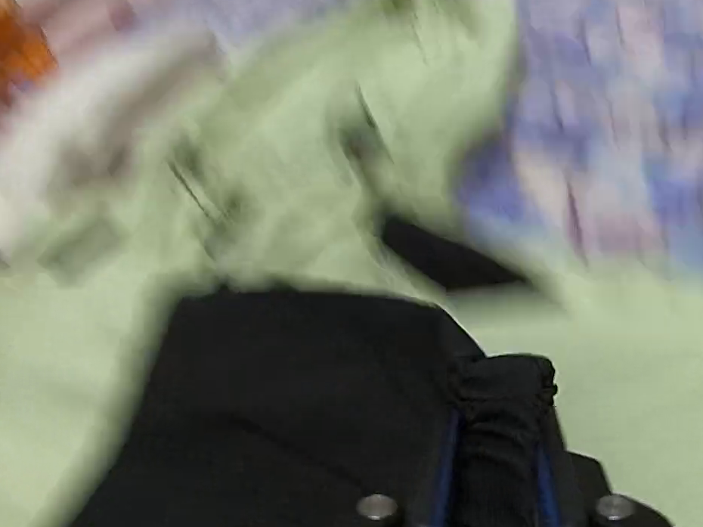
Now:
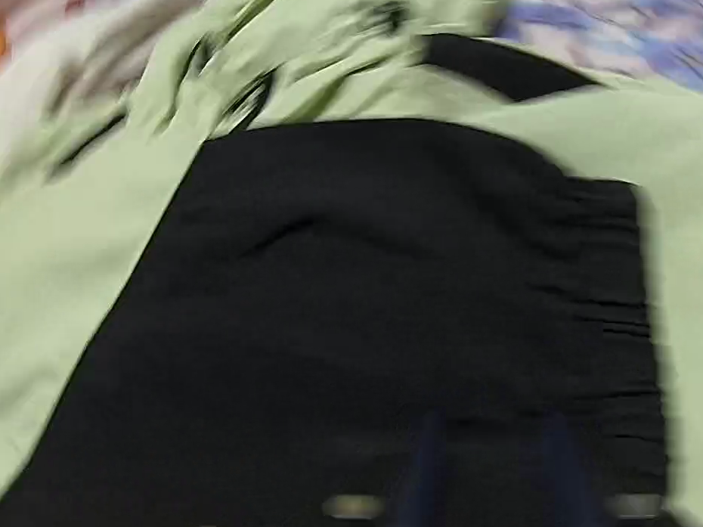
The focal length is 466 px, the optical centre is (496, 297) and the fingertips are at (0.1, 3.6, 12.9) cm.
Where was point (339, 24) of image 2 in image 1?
[313, 160]
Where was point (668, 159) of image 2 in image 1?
[637, 396]
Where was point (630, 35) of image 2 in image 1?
[644, 169]
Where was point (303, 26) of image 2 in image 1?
[280, 149]
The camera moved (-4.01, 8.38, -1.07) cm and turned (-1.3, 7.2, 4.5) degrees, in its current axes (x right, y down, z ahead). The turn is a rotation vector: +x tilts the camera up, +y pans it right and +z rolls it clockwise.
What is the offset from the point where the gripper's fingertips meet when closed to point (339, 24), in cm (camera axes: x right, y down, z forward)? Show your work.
Same point in image 1: (313, 160)
Lens distortion: too large to triangulate
Depth by eye ≈ 22.4 cm
Right of the camera ≈ -9.0 cm
Down from the camera ≈ -15.8 cm
Offset = (right, down, depth) - fingertips = (-9.0, -15.8, 22.4) - (0.1, 3.6, 12.9) = (-9.1, -19.4, 9.5) cm
Between the fingers? no
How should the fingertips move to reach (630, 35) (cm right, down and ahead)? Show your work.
Same point in image 1: (644, 169)
Lens distortion: too large to triangulate
Depth by eye ≈ 24.3 cm
Right of the camera ≈ 8.2 cm
Down from the camera ≈ -16.0 cm
Offset = (right, down, depth) - fingertips = (8.2, -16.0, 24.3) - (0.1, 3.6, 12.9) = (8.1, -19.6, 11.4) cm
Between the fingers? no
